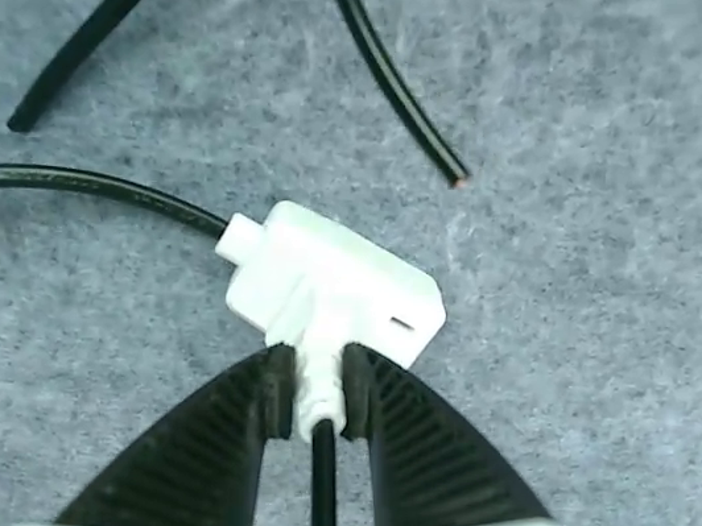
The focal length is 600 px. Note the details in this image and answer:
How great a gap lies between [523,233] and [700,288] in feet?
0.164

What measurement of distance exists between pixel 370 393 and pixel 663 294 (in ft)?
0.290

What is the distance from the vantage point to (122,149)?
0.138 metres

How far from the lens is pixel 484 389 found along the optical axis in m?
0.173

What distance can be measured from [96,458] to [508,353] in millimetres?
129

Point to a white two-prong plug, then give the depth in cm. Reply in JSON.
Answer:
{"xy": [321, 397], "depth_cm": 12.0}

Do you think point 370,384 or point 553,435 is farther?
point 553,435

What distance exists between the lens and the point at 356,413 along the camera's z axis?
115 mm

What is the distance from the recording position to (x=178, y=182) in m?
0.141

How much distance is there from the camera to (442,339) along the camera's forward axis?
0.537 ft

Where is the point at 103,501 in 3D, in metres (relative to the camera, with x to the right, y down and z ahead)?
(-0.034, 0.033, 0.085)

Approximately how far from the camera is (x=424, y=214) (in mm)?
143

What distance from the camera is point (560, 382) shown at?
0.171m

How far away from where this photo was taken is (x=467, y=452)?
0.313 feet

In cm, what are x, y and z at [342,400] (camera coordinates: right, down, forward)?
(-0.2, 2.7, 12.0)

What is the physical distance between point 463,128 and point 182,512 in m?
0.093

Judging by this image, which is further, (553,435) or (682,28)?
(553,435)

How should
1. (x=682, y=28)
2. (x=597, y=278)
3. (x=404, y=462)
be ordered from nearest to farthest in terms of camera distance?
(x=404, y=462) → (x=682, y=28) → (x=597, y=278)
